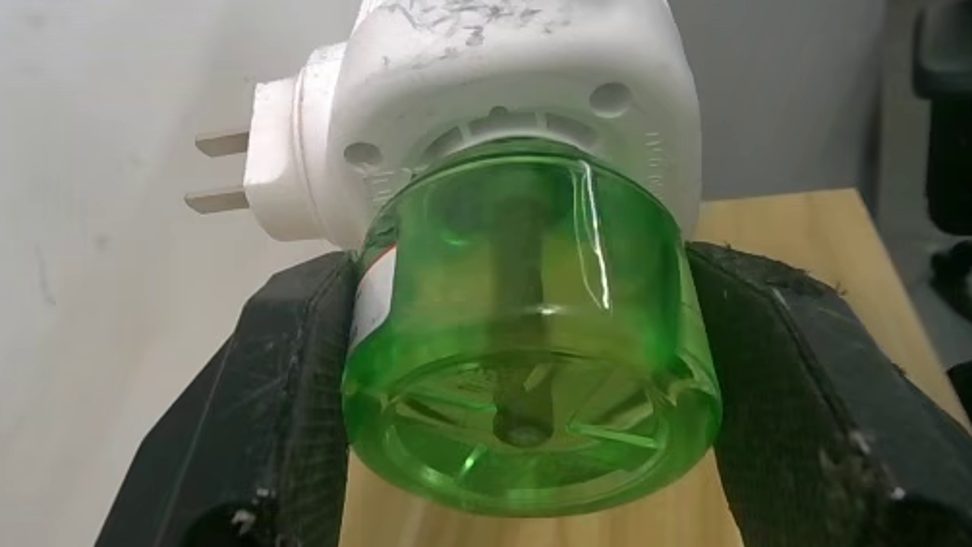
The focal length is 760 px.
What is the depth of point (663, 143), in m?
0.101
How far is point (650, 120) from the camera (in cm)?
9.8
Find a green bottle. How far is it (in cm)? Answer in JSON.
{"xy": [528, 377], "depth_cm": 7.6}
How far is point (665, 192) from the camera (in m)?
0.111
